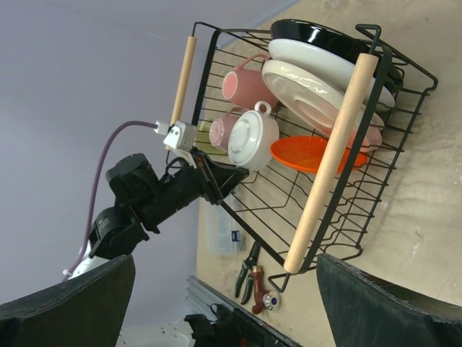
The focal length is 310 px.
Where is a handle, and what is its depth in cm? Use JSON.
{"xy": [367, 61], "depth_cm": 29.4}
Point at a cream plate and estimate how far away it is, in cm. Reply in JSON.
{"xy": [308, 57], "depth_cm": 38.2}
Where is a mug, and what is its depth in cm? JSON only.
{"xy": [244, 88], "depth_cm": 62.3}
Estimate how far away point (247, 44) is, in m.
0.814
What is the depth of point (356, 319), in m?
0.098
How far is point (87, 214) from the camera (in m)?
0.855
